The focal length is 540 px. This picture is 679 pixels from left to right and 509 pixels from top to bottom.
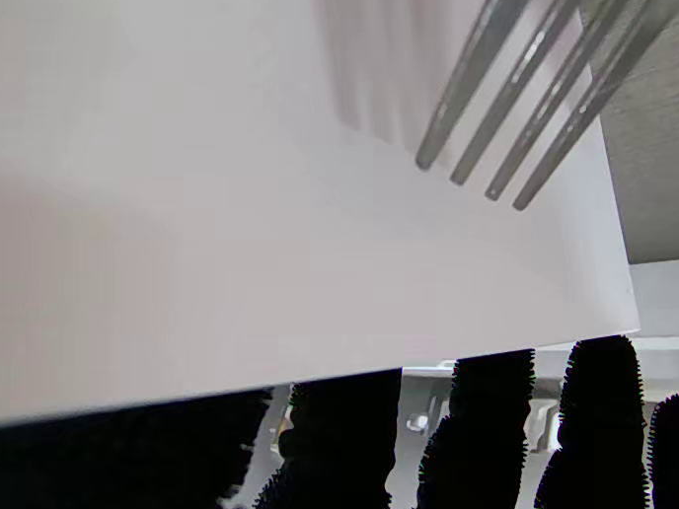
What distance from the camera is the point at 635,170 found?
236mm

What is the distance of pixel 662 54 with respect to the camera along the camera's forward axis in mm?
160

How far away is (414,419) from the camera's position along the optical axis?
47.7 cm

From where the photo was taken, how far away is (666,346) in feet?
1.104

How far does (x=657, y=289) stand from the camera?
35.7cm

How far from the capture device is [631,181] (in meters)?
0.248

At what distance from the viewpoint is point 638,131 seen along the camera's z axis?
0.205 meters

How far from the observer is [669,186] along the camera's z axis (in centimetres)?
24.8
